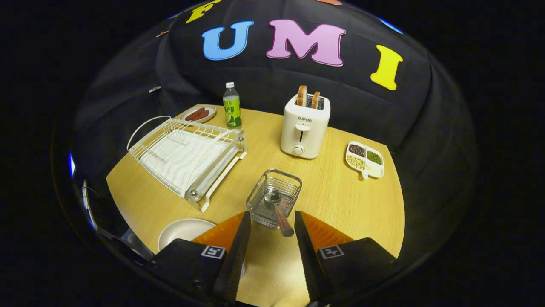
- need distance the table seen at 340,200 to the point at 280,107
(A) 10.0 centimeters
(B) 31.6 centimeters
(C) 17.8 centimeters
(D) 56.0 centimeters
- D
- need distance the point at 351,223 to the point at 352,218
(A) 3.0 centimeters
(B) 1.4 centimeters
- B
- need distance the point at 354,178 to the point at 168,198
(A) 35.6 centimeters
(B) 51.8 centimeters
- B
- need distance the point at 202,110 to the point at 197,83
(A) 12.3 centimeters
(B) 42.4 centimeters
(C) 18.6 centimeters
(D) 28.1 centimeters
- D
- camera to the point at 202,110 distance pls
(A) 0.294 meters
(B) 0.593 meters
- B
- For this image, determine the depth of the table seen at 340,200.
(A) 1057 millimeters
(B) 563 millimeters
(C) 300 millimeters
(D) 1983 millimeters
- C
